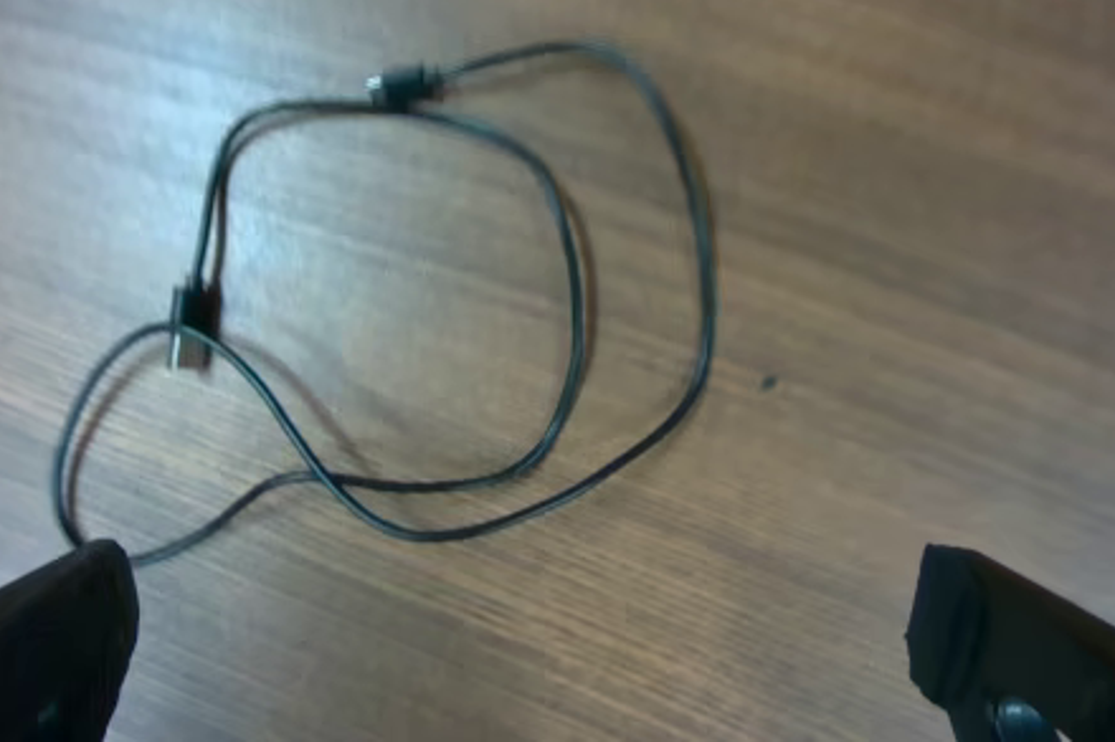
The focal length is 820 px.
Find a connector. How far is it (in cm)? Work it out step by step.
Pixel: (406, 84)
Edge pixels: (373, 98), (439, 73)
Span in pixels = √((439 - 373)² + (98 - 73)²) = 71 px
Actual span ≈ 2.5 cm
Depth = focal length × actual span / span in pixels = 820 × 2.5 / 71 = 28.9 cm
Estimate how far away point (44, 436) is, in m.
0.292
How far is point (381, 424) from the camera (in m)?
0.281
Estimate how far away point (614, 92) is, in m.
0.286
